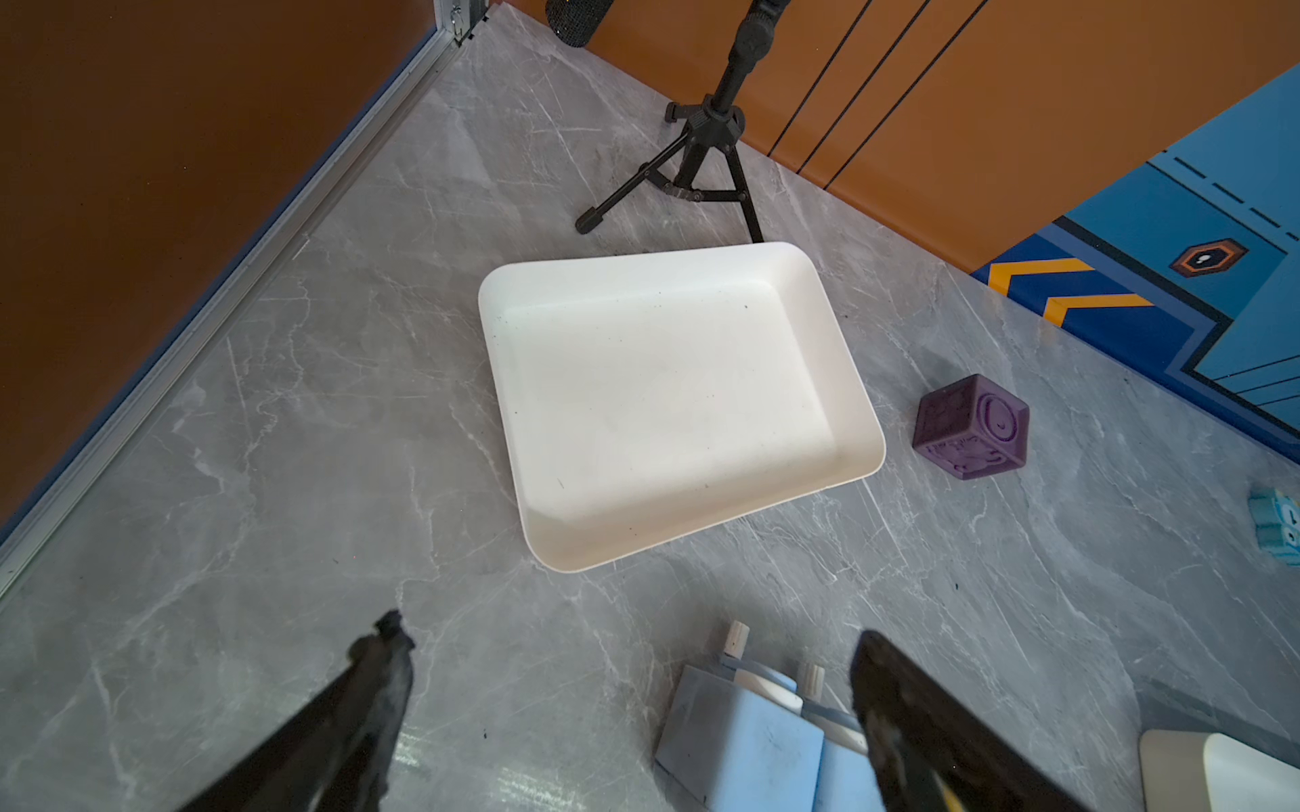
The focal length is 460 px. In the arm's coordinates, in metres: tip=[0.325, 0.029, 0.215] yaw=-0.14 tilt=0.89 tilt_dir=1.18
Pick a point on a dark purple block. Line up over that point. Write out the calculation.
Dark purple block: pixel (971, 424)
Going straight down, the gripper lands at: (538, 618)
Error right in the image ≈ 0.321 m
Error up in the image ≈ 0.127 m
Image right, in the arm's axes = (cos(yaw), sin(yaw)) = (cos(-0.14), sin(-0.14)) = (0.990, -0.140)
Image up, in the arm's axes = (-sin(yaw), cos(yaw)) = (0.140, 0.990)
Move = error right × image right + error up × image up = 0.321 × (0.990, -0.140) + 0.127 × (0.140, 0.990) = (0.336, 0.081) m
Goal = tip + move = (0.325, 0.029) + (0.336, 0.081) = (0.661, 0.110) m
Length of the move = √(0.336² + 0.081²) = 0.346 m
Lined up to begin with (within 0.02 m)? 0.346 ≥ 0.02, so no
